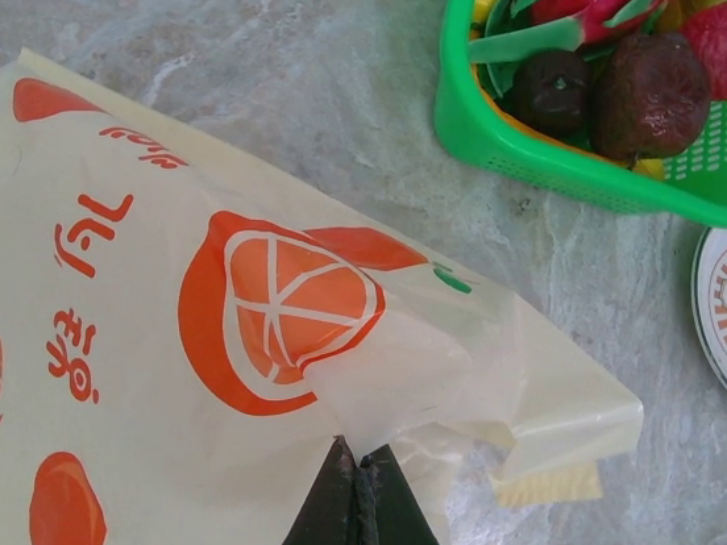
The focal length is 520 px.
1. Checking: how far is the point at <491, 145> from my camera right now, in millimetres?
301 mm
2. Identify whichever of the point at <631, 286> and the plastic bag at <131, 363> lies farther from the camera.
the point at <631, 286>
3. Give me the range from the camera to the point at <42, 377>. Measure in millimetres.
181 mm
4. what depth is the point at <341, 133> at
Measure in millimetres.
370 mm
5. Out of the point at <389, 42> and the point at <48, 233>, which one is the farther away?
the point at <389, 42>
